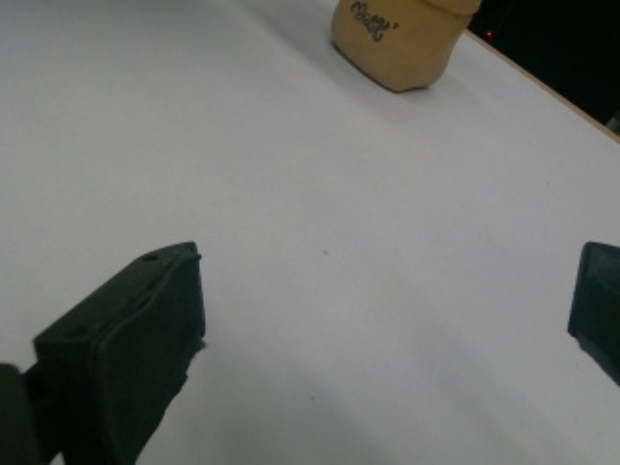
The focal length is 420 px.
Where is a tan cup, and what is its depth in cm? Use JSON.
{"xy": [396, 35], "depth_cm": 25.7}
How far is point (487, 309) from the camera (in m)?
0.174
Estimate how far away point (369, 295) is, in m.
0.157
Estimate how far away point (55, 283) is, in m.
0.119
